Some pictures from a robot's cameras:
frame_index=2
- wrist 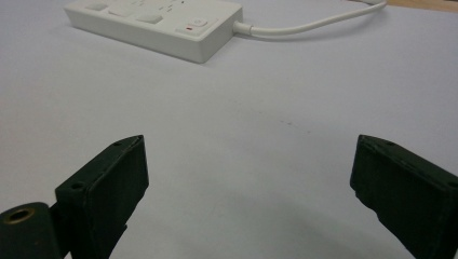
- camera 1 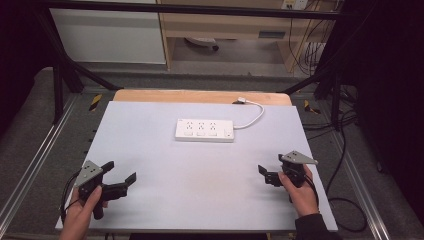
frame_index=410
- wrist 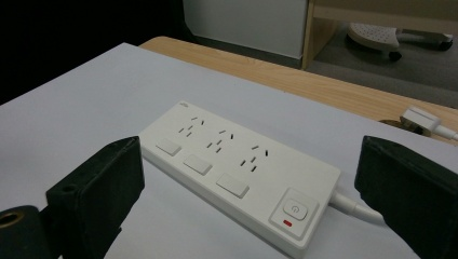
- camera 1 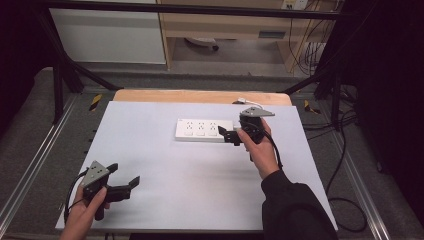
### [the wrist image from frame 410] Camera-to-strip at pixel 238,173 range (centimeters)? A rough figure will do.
23 centimetres

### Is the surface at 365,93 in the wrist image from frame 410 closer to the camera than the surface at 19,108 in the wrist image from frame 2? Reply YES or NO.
NO

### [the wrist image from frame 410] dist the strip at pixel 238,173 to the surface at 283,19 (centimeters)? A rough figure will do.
133 centimetres

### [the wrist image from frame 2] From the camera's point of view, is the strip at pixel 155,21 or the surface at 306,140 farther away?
the strip at pixel 155,21

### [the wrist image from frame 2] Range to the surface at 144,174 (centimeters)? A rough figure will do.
9 centimetres

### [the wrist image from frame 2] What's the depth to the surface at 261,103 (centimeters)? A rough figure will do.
19 centimetres

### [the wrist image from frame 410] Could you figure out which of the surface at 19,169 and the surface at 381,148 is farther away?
the surface at 19,169

